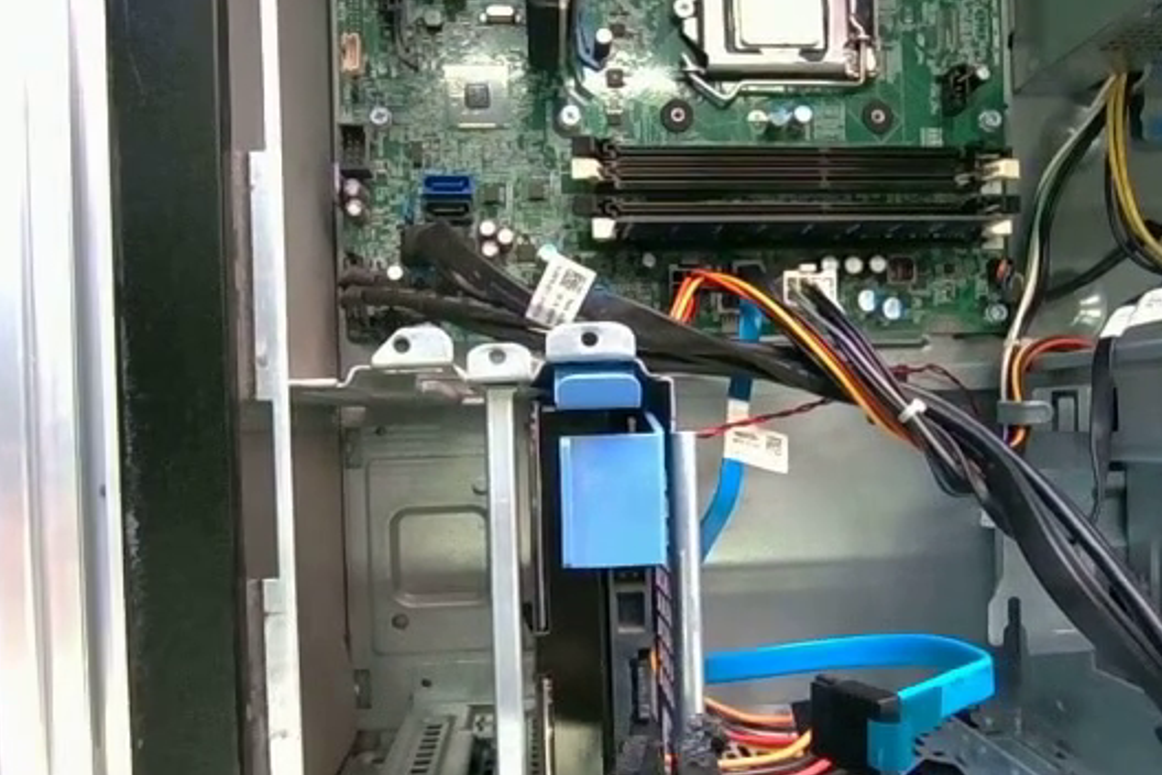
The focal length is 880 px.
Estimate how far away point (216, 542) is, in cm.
14.8
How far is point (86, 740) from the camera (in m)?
0.316
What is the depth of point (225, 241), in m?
0.149
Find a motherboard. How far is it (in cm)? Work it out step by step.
Pixel: (652, 86)
Endpoints: (340, 118), (1004, 118)
Apparent span = 1004 - 340 = 664 px
Real span ≈ 24.1 cm
Distance = focal length * real span / apparent span = 880 * 24.1 / 664 = 31.9 cm
